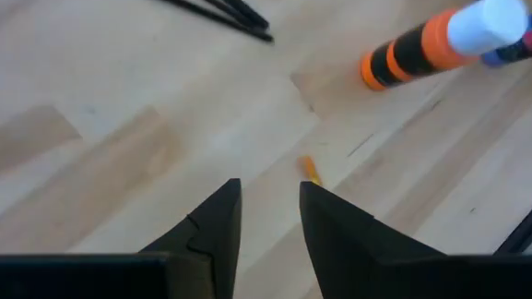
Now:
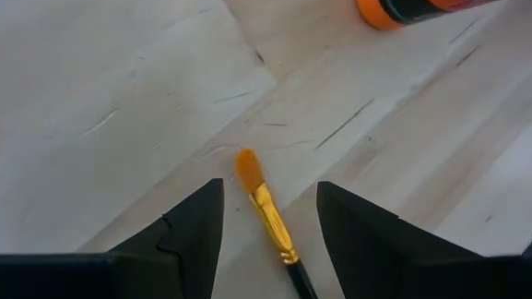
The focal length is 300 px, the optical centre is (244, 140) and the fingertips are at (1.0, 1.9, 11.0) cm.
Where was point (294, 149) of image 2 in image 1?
[334, 157]
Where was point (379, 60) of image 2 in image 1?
[379, 107]
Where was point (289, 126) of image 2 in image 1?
[329, 144]
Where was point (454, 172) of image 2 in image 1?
[439, 176]
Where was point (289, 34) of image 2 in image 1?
[326, 95]
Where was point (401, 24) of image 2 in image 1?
[386, 88]
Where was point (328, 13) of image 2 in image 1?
[347, 83]
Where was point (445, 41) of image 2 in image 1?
[419, 95]
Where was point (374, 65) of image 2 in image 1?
[376, 110]
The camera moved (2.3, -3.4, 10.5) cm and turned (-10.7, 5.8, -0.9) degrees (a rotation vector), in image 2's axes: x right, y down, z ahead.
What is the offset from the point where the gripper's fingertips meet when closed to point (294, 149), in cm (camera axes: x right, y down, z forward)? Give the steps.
Same point in image 1: (334, 157)
Lens distortion: small
With the camera's turn undone = (334, 157) rotated by (10.7, -5.8, 0.9) degrees = (302, 102)
Parallax in y = 102 − 149 = -47 px
Pixels from centre = 102 − 140 = -38 px
Depth = (focal length × move down − pixels from centre × move ahead) ÷ parallax = (300 × (-3.4) − (-38) × 10.5) ÷ (-47) = (-1020 − (-399)) ÷ (-47) = -621 ÷ (-47) = 13.2 cm
Right of the camera = (x − centre x) × depth ÷ focal length = (294 − 244) × 13.2 ÷ 300 = 2.2 cm
Down from the camera = (y − centre y) × depth ÷ focal length = (149 − 140) × 13.2 ÷ 300 = 0.4 cm
Offset = (right, down, depth) − fingertips = (2.2, 0.4, 13.2) − (1.0, 1.9, 11.0) = (1.2, -1.5, 2.2) cm
Would closing now pinch that exact spot? no
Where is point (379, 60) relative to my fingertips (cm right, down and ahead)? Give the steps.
Same point in image 1: (379, 107)
Lens distortion: small
With the camera's turn undone = (379, 107) rotated by (10.7, -5.8, 0.9) degrees = (349, 53)
Parallax in x = 349 − 379 = -30 px
Pixels from centre = 349 − 244 = 105 px
Depth = (focal length × move right − pixels from centre × move ahead) ÷ parallax = (300 × 2.3 − 105 × 10.5) ÷ (-30) = (690 − 1102.5) ÷ (-30) = -412.5 ÷ (-30) = 13.8 cm
Right of the camera = (x − centre x) × depth ÷ focal length = (379 − 244) × 13.8 ÷ 300 = 6.2 cm
Down from the camera = (y − centre y) × depth ÷ focal length = (60 − 140) × 13.8 ÷ 300 = -3.7 cm
Offset = (right, down, depth) − fingertips = (6.2, -3.7, 13.8) − (1.0, 1.9, 11.0) = (5.2, -5.6, 2.8) cm
Would closing now pinch that exact spot? no
